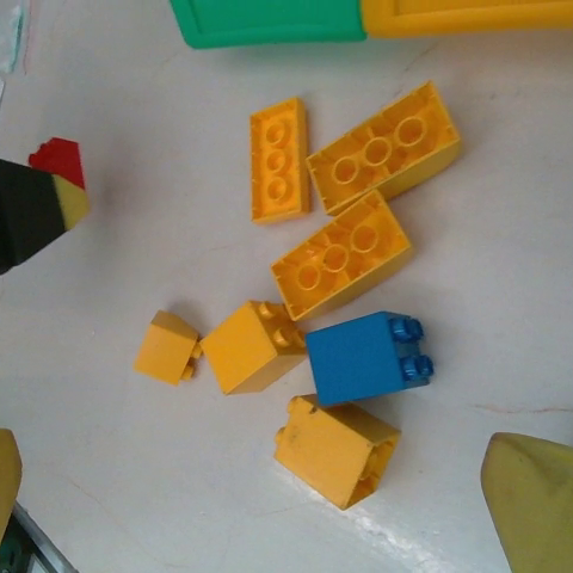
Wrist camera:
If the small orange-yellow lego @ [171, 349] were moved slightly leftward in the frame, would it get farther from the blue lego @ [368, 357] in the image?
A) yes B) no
A
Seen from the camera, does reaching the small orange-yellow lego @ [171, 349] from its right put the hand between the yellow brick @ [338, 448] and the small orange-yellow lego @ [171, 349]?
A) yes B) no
A
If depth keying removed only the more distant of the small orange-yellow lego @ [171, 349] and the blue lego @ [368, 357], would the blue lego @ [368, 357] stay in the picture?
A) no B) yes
B
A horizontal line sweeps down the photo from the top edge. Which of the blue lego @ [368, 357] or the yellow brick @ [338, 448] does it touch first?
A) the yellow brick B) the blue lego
B
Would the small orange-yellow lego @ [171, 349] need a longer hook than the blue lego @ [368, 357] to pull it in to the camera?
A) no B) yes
B
